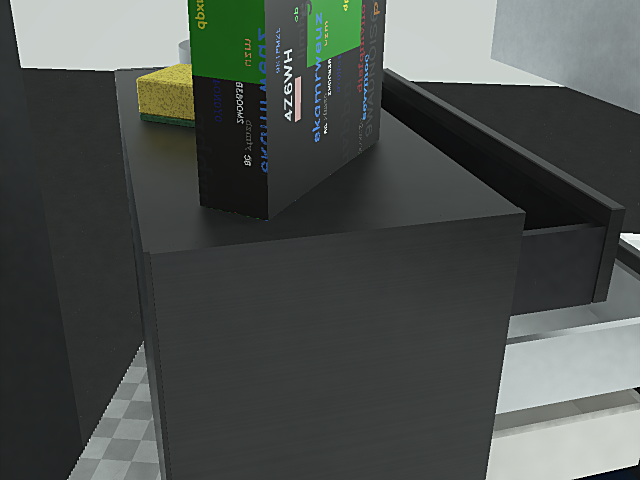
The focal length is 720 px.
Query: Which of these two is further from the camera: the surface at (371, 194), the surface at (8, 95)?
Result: surface at (8, 95)
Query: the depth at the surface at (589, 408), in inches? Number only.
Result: 27.6
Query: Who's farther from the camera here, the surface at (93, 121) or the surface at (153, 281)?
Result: surface at (93, 121)
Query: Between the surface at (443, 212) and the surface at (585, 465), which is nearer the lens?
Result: surface at (443, 212)
